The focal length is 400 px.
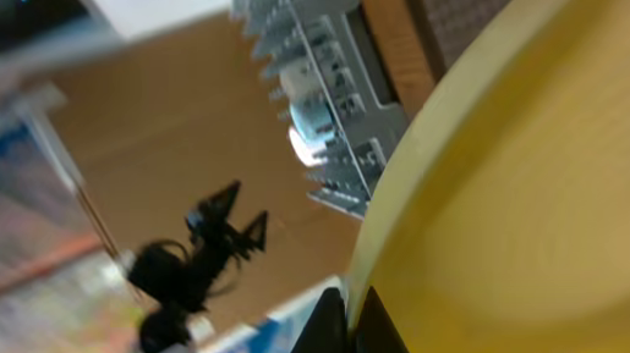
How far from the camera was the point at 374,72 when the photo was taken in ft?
1.901

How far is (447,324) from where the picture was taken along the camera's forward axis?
0.400ft

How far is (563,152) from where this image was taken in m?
0.105

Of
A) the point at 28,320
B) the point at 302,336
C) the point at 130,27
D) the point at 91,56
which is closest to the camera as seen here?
the point at 302,336

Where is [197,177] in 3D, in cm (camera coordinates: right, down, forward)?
(-31.1, 0.3, 108.2)

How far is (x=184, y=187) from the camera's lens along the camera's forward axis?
1.075m

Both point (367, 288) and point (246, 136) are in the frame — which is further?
point (246, 136)

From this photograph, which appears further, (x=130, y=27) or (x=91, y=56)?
(x=91, y=56)

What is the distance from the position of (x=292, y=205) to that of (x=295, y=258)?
0.513 ft

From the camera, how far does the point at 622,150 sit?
10.9 cm

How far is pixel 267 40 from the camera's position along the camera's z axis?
77.9 cm

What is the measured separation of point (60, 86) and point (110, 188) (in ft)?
0.864

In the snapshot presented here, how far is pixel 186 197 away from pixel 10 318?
1.715ft

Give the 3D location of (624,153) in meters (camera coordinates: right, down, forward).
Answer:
(0.091, -0.007, 0.110)

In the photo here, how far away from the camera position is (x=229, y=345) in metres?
1.149

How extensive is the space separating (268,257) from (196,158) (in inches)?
13.46

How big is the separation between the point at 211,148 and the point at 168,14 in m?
0.342

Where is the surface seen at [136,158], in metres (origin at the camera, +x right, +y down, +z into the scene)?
(-0.450, -0.046, 1.032)

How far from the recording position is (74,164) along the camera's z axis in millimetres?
994

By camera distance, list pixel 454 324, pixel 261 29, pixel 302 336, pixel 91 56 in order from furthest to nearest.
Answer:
pixel 91 56
pixel 261 29
pixel 454 324
pixel 302 336

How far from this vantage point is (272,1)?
2.166 feet

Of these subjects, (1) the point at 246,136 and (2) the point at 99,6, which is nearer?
(2) the point at 99,6

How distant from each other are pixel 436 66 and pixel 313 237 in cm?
79.3
